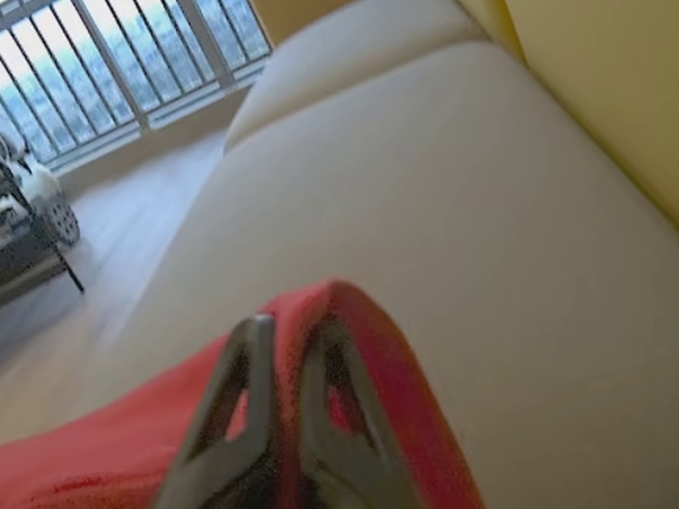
[request] Which is nearest the camera out of the spot at pixel x=484, y=104 and the grey sofa seat at x=527, y=300? Answer in JSON.
[reply] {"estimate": "grey sofa seat at x=527, y=300"}
[request] what depth is the spot at pixel x=511, y=259 at
(in centimeters) Answer in JSON.
[reply] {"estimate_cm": 65.1}
[request] Work out how far the spot at pixel x=594, y=470 is from the camera's viewpoint. (in centimeters) Answer in JSON.
[reply] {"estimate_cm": 44.9}
[request] how far away is the spot at pixel x=14, y=409 from the camera in this shot
(in centimeters) Answer in JSON.
[reply] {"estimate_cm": 179.8}
[request] What's farther from the viewpoint: the spot at pixel x=145, y=165 or the spot at pixel x=612, y=69? Answer in JSON.
[reply] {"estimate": "spot at pixel x=145, y=165"}
[request] Tell me how far into the scene the spot at pixel x=172, y=7 sits, measured from the camera. (in centimeters) Answer in JSON.
[reply] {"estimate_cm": 348.7}
[request] From the grey sofa seat at x=527, y=300, how far is the spot at pixel x=612, y=69 (centimeters)? Answer in JSON.
[reply] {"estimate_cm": 22.3}
[request] The spot at pixel x=145, y=165 to the spot at pixel x=594, y=470, how far (centimeters)? Answer in JSON.
[reply] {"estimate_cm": 328.3}
